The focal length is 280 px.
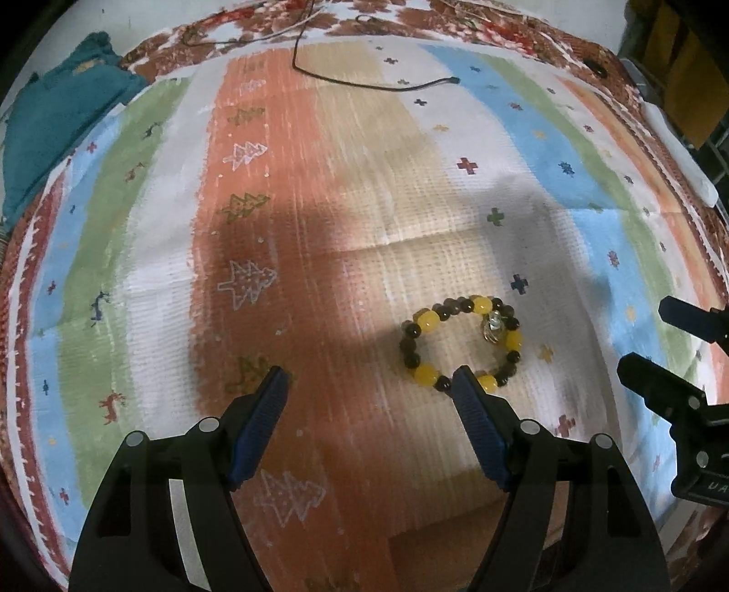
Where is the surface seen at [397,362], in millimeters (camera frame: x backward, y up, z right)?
(-162, -36, 17)

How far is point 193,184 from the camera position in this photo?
19.3cm

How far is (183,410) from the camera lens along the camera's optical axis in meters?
0.136

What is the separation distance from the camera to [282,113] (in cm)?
22.9

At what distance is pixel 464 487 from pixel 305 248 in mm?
186

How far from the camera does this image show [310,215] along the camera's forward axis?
0.623 feet

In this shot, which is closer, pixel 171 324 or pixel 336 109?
pixel 171 324

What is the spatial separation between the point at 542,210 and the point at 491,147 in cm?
8.4

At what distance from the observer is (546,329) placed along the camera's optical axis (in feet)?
0.573

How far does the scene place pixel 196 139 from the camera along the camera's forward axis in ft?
0.698

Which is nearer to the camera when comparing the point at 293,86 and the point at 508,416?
the point at 508,416

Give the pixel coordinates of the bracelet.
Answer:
(460, 346)

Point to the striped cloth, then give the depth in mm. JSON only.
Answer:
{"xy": [365, 191], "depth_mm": 200}

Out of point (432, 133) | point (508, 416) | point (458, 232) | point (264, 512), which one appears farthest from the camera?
point (432, 133)

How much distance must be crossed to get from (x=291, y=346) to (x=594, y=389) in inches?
8.85

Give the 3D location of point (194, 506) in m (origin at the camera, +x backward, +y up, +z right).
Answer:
(-0.041, -0.047, -0.040)

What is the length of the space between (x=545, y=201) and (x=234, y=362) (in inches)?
11.01

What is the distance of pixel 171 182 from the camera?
0.631 feet

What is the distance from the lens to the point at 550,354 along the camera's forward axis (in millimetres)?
169
